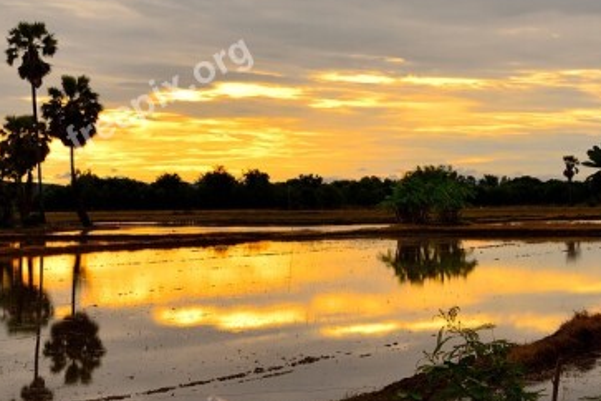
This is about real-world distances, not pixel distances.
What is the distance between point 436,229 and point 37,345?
178 ft

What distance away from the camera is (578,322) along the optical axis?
24.8 m

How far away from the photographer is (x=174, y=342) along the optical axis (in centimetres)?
2350

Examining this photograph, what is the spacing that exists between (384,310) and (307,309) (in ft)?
8.37

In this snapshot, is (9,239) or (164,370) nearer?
(164,370)

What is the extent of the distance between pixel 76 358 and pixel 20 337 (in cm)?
350

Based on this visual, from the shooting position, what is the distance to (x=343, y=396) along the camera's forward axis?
690 inches

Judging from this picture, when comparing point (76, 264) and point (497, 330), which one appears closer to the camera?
point (497, 330)

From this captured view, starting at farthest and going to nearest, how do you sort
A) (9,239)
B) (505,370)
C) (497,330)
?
(9,239) > (497,330) > (505,370)

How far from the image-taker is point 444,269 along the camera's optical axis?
42.5 meters

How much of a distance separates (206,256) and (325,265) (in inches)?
320

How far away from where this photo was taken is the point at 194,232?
219 feet

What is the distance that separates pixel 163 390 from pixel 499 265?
28.9m

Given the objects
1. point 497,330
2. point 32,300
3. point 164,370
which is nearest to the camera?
point 164,370

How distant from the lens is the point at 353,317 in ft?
92.1

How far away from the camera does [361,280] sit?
3769cm

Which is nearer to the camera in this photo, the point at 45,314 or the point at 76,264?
the point at 45,314

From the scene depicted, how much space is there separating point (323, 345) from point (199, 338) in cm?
346

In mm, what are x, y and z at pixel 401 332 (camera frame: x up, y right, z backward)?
(-3732, 2810, -25499)

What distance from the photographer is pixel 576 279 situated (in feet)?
128

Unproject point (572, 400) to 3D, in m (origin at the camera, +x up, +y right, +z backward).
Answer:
(-3.73, 5.04, -17.30)

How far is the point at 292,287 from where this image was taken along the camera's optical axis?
3534 centimetres

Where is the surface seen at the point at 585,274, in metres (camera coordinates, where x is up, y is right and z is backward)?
(-3.27, 12.67, -41.11)
